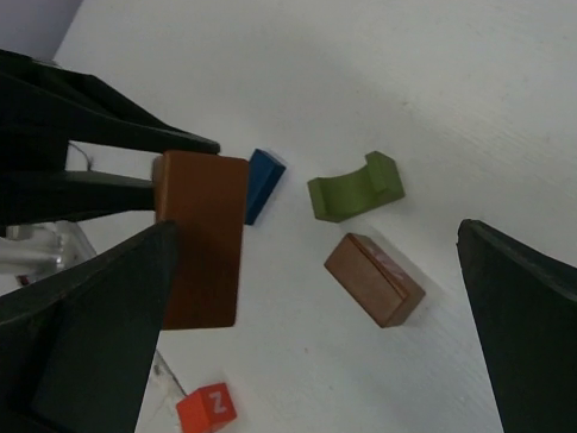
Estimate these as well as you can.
**Pushing the olive green arch in a straight line until it touches the orange-red cube @ x=206, y=408: which way does the olive green arch travel in the camera's view, left or right?**
left

**In a Cartesian frame with y pointing up over the image, would subtracting the y of the olive green arch from the y of the orange-red cube @ x=206, y=408 give a negative or positive number?**
negative

**If I want a cropped picture showing the orange-red cube @ x=206, y=408 without the olive green arch, should I cut from the left or right side?**
right

**If the wrist rolled 180 degrees so the camera is upside down, would the blue block @ x=263, y=182 show up to the right or left of the brown block @ x=375, y=278?**
right

**After an up-down flip of the picture, where would the brown block @ x=375, y=278 sit relative to the blue block @ x=263, y=182: right or left?**
right

